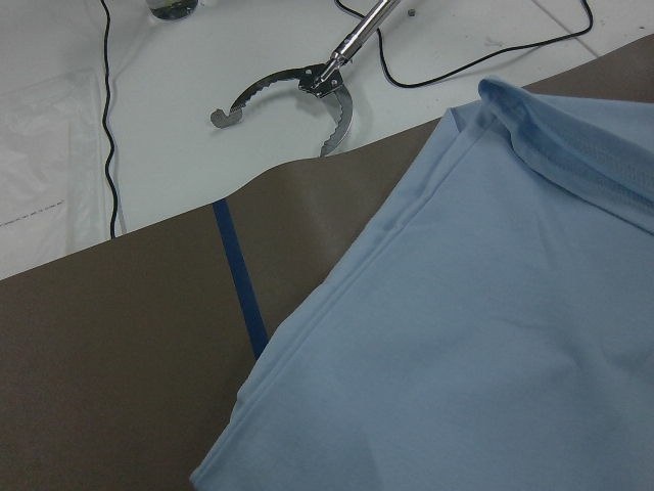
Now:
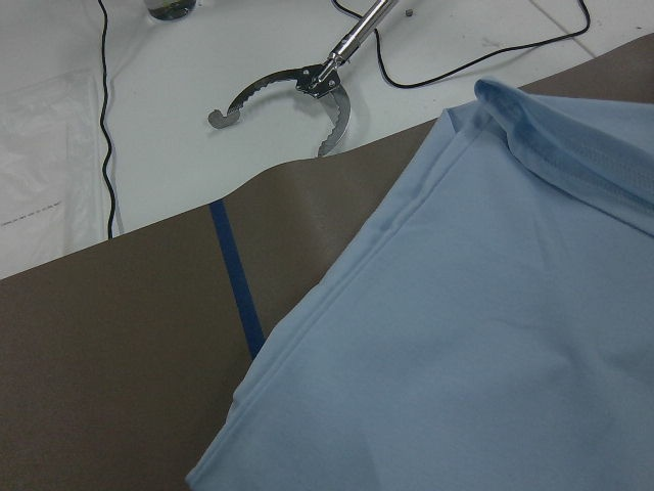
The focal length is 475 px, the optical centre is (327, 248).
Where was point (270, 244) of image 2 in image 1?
[273, 244]
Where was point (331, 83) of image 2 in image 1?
[334, 82]
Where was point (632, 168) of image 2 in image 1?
[636, 167]
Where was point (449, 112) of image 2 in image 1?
[452, 111]
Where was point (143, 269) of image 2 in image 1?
[146, 269]
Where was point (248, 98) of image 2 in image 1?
[251, 98]
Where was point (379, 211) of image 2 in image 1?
[383, 210]
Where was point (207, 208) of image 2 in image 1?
[210, 207]
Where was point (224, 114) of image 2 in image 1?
[226, 113]
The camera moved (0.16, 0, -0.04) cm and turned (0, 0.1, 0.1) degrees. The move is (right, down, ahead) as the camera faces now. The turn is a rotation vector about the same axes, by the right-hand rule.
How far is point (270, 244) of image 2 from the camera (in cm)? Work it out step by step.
Same point in image 1: (273, 244)
Lens distortion: small
With the camera's turn undone = (273, 244) rotated by (0, -0.1, -0.1) degrees = (272, 244)
Disparity in x = 272 − 270 = 2 px, too small to triangulate
Depth by eye ≈ 30.5 cm
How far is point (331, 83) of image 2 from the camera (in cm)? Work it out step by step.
Same point in image 1: (334, 82)
Lens distortion: small
With the camera's turn undone = (334, 82) rotated by (0, -0.1, -0.1) degrees = (333, 82)
Disparity in x = 333 − 331 = 2 px, too small to triangulate
Depth by eye ≈ 50.6 cm
